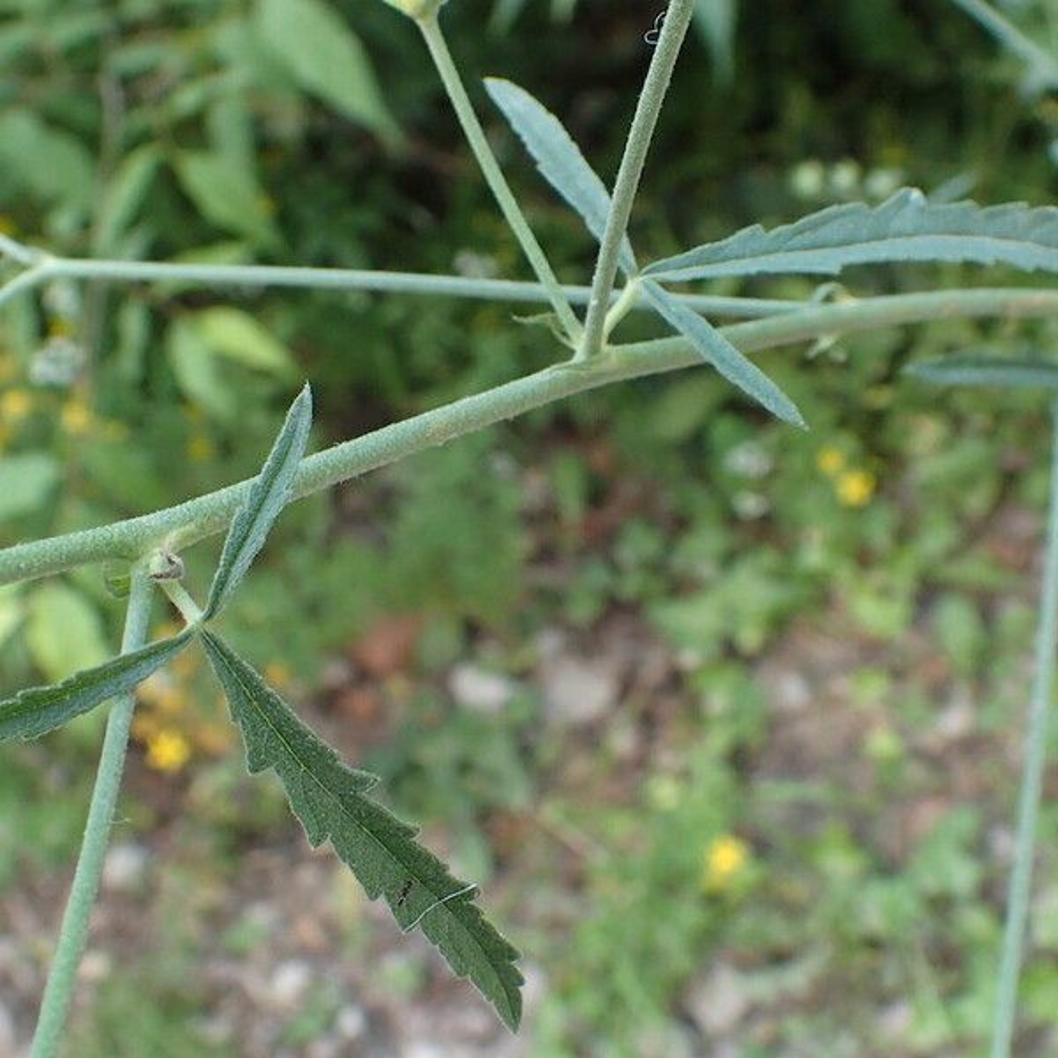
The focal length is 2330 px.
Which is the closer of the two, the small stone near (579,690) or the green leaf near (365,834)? the green leaf
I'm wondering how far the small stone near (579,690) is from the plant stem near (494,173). 51 cm
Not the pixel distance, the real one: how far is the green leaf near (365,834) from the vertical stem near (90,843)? 3 cm
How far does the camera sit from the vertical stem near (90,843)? 23 cm
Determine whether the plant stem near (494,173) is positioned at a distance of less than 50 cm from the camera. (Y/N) Y
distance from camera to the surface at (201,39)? 60 cm
